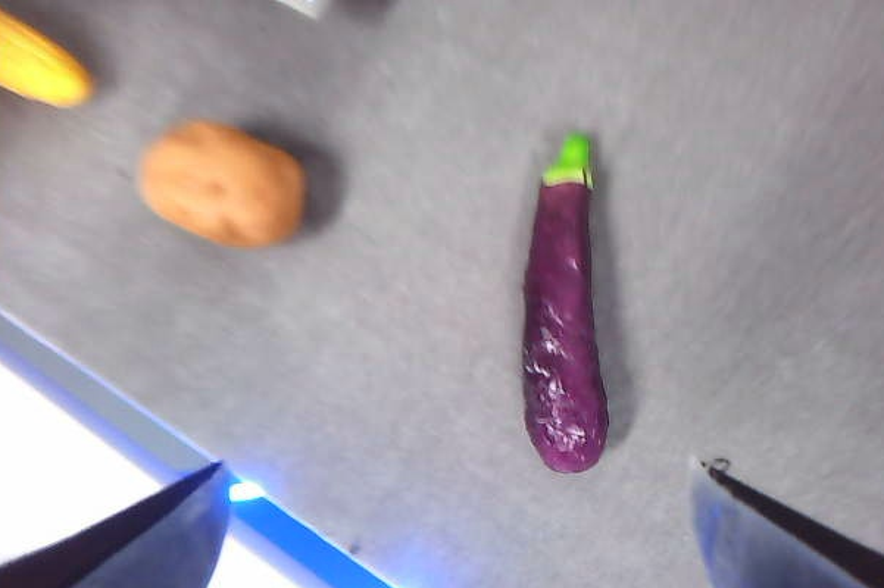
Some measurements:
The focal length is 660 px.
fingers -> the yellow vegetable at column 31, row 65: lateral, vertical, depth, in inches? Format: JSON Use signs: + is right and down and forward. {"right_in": -9.9, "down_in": -3.5, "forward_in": 11.9}
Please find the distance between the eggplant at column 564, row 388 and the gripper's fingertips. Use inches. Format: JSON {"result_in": 7.4}
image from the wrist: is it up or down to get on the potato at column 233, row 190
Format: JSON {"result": "up"}
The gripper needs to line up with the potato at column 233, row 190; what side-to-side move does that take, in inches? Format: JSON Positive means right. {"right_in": -4.6}
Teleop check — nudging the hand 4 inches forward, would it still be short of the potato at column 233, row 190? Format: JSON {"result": true}
